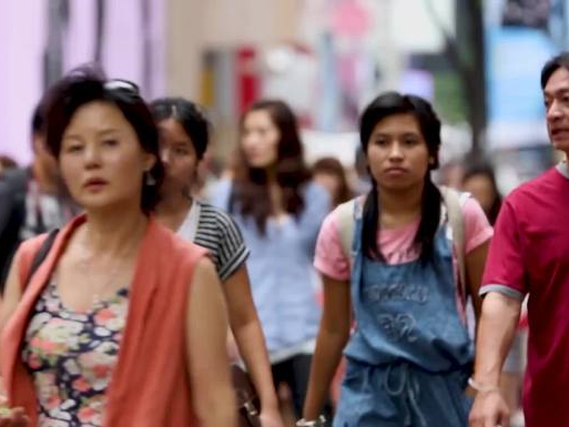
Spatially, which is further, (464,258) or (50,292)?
(464,258)

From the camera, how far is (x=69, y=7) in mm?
34577

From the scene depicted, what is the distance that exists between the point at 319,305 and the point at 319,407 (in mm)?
5951

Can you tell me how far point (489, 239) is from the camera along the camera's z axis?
14745mm

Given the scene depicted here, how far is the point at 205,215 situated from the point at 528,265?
6.93 ft

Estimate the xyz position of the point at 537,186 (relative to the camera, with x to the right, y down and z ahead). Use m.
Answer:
(0.81, -0.09, 12.87)

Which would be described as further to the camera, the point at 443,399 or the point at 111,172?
the point at 443,399

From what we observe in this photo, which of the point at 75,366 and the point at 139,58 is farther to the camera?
the point at 139,58

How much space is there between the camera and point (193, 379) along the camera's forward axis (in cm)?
1081

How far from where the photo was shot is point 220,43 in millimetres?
52289

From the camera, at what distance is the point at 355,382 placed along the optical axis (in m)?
14.9

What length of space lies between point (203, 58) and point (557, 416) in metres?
52.7

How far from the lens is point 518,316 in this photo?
12.7 metres

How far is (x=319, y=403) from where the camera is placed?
15273 millimetres

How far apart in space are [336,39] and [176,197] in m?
57.3

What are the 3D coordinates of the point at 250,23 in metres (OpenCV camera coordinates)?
(-0.43, -2.36, 49.72)

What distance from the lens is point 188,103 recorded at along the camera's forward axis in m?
15.2

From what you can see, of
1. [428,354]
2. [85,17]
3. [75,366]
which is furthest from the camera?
[85,17]

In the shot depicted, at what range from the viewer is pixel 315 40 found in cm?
7212

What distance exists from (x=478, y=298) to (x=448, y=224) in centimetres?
30

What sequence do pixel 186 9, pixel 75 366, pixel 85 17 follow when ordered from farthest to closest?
pixel 186 9 > pixel 85 17 > pixel 75 366

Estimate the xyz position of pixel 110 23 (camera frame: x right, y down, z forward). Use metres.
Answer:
(-1.59, -1.73, 36.48)

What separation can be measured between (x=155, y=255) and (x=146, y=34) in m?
27.9
